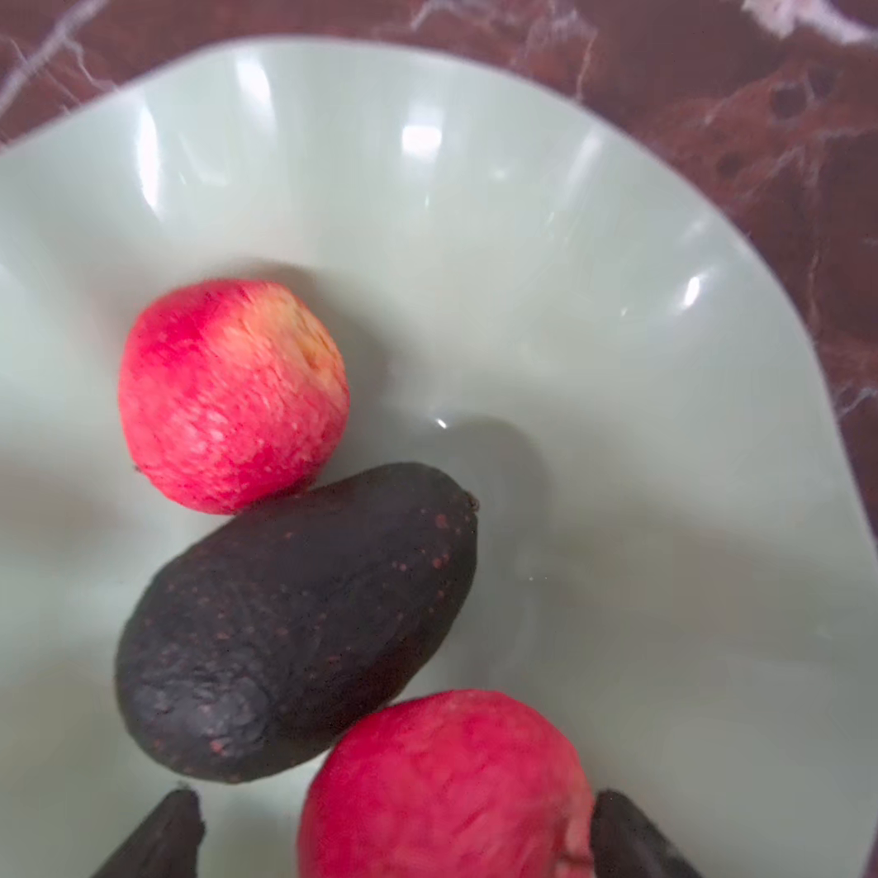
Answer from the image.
In a list sorted by increasing x-coordinate, would an object exactly at the image centre come before or after the avocado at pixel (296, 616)?
After.
If this photo were printed as a transparency, would the fruit bowl at pixel (571, 334) appear on the left or right when viewed face-down?
Left.
